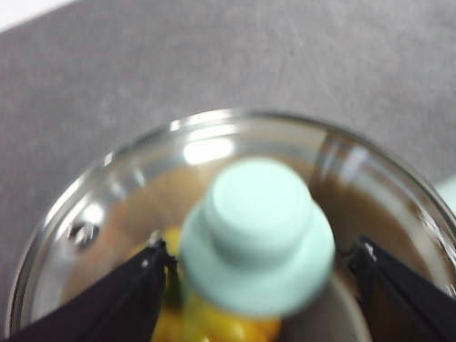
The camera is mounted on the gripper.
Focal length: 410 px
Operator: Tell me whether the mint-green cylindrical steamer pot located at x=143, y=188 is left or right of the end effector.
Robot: left
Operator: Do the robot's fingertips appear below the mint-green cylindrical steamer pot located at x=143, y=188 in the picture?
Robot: yes
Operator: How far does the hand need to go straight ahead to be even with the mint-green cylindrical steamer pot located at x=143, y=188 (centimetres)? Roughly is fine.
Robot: 6 cm
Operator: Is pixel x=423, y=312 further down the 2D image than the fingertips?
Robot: yes
